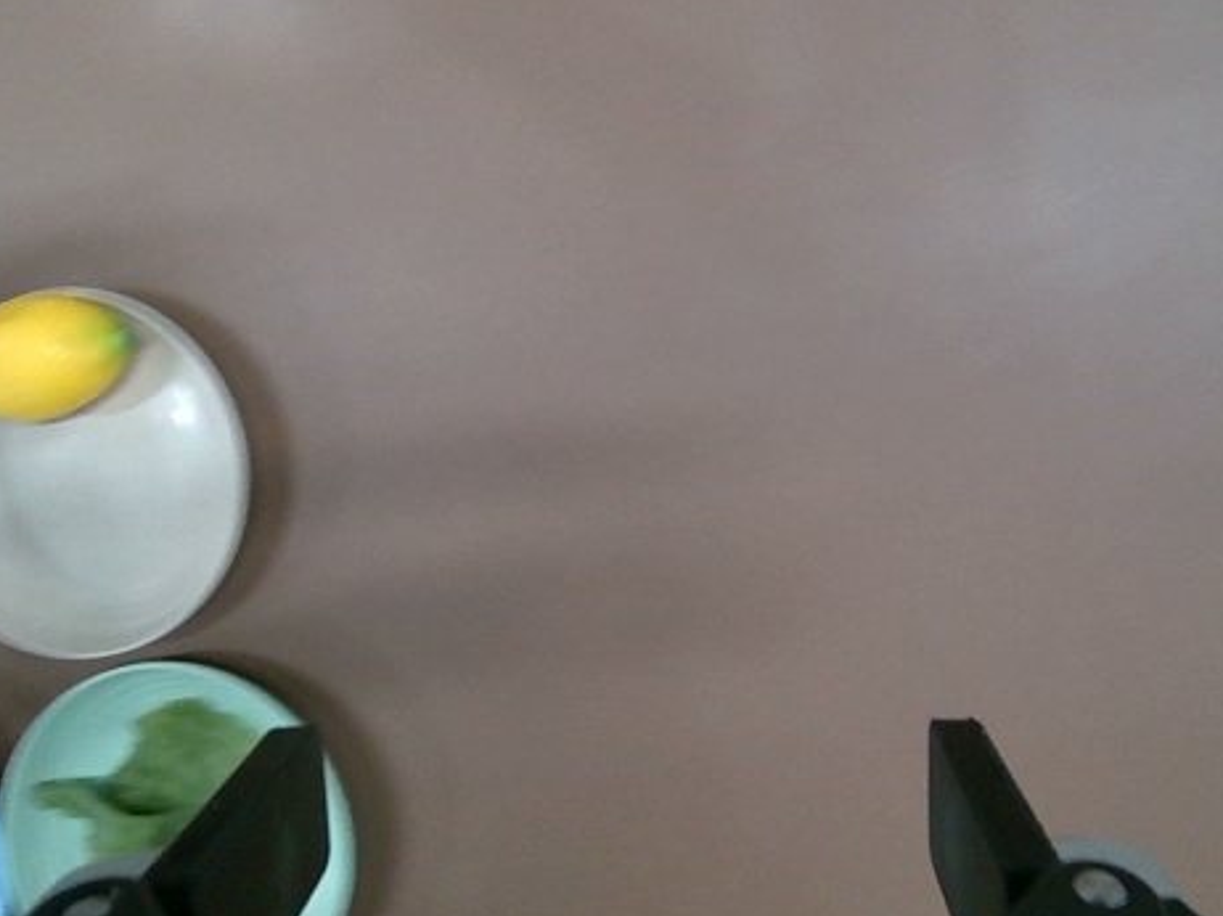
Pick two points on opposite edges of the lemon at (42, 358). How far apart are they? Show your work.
Real size: about 6.5 cm
Opposite edges: (42, 295), (42, 419)
Size in pixels = 419 - 295 = 124 px
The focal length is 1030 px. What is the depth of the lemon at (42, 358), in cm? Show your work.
Depth = focal length * real size / size in pixels = 1030 * 6.5 / 124 = 54.0 cm
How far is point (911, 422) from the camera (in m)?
0.518
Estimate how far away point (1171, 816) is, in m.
0.508
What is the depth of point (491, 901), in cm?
55.4
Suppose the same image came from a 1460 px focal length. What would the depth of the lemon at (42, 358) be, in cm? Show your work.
Depth = focal length * real size / size in pixels = 1460 * 6.5 / 124 = 76.5 cm
